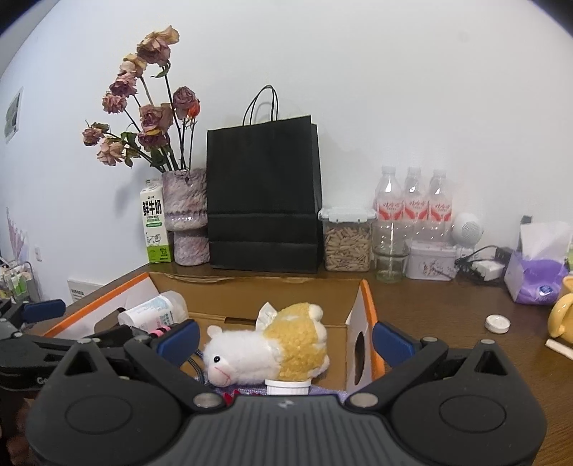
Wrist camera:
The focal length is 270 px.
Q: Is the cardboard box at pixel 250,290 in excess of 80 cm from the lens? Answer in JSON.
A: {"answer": false}
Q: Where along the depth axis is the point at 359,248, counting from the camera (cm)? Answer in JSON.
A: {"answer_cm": 53.8}
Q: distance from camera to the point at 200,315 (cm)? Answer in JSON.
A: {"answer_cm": 38.9}
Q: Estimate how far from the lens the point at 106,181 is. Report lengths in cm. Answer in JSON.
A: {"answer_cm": 78.9}
